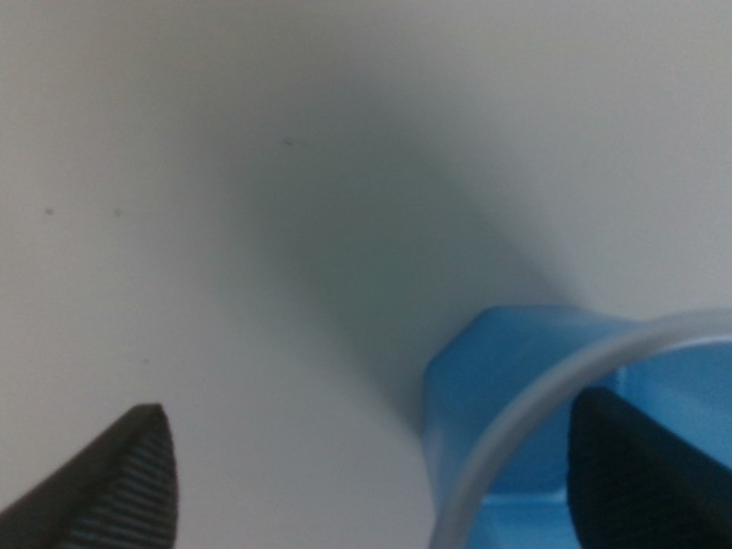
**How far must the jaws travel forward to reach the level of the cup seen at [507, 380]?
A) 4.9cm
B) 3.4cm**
B)

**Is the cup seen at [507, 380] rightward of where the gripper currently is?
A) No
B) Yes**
B)

